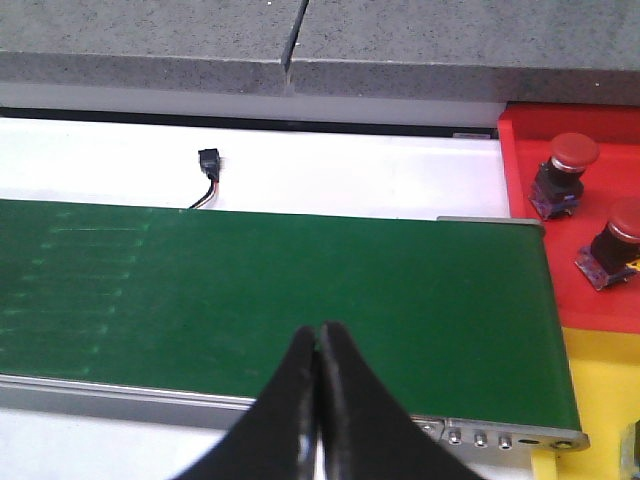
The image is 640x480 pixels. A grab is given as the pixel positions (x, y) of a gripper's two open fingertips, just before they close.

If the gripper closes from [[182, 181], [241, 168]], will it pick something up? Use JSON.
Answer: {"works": false, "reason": "blocked"}

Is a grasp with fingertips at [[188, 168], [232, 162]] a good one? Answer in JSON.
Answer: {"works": true}

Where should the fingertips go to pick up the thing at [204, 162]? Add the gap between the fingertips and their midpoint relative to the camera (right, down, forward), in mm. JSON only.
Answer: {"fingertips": [[183, 174], [239, 161]], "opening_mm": 60, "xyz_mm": [-112, -65, 524]}

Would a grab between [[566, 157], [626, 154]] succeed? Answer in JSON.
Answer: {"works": false, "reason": "finger_hits_object"}

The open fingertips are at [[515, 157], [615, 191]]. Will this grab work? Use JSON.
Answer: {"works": true}

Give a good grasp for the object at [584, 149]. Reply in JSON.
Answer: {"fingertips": [[529, 161], [600, 183]]}

